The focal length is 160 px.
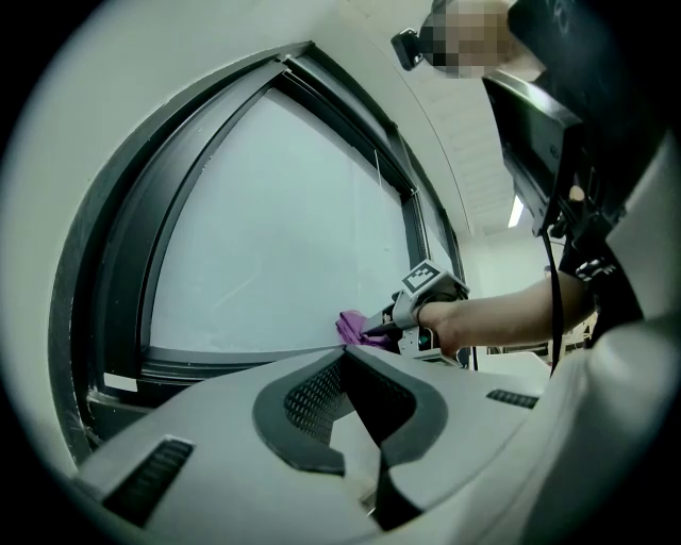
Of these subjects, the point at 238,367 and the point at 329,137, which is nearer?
the point at 238,367

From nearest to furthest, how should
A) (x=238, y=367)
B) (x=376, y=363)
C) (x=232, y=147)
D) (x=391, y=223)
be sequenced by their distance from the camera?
(x=376, y=363) < (x=238, y=367) < (x=232, y=147) < (x=391, y=223)

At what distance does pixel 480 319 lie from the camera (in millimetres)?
147

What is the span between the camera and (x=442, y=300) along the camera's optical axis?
0.697 ft

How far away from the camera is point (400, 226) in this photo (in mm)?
714

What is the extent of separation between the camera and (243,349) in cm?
21.0

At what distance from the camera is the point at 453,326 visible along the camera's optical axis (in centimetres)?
16.7

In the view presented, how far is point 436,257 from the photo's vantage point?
1174mm

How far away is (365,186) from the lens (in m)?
0.560

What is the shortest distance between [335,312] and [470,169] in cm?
233.4

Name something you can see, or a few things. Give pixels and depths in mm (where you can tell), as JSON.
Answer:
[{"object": "monitor", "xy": [532, 124]}, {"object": "cloth", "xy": [351, 325], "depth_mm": 326}]

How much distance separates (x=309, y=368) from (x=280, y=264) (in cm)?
23.6

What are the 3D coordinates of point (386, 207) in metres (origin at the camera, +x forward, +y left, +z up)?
(0.654, -0.195, 0.283)

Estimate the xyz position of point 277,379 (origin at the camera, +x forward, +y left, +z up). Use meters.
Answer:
(0.066, 0.031, -0.052)

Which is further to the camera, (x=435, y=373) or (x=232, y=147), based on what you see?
(x=232, y=147)

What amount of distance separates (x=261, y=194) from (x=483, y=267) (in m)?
3.025

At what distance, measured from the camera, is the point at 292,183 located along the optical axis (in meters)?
0.331

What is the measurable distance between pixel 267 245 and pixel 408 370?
280 millimetres
